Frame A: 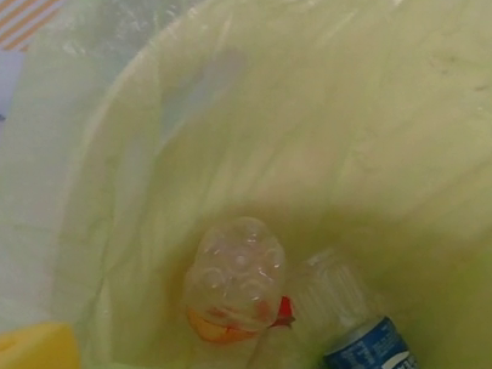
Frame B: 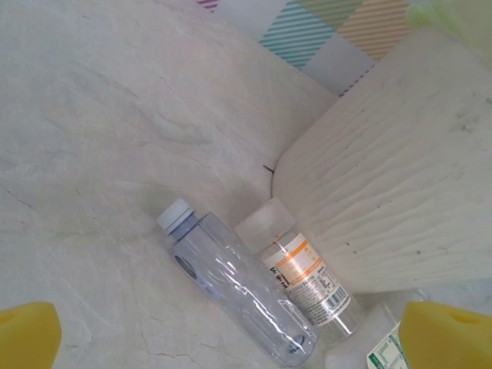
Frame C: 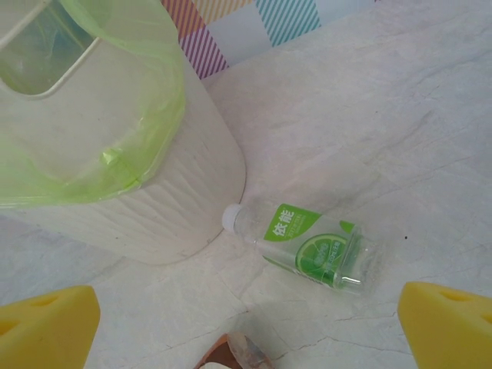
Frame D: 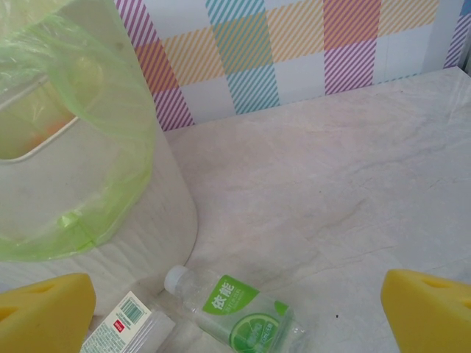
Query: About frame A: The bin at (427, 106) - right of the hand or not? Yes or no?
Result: yes
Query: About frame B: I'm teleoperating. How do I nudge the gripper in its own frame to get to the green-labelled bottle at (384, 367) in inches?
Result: right by 5.7; down by 8.3; forward by 5.5
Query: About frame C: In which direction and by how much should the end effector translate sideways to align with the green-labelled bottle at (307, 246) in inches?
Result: right by 2.1
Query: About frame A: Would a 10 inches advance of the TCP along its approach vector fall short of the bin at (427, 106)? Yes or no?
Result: no
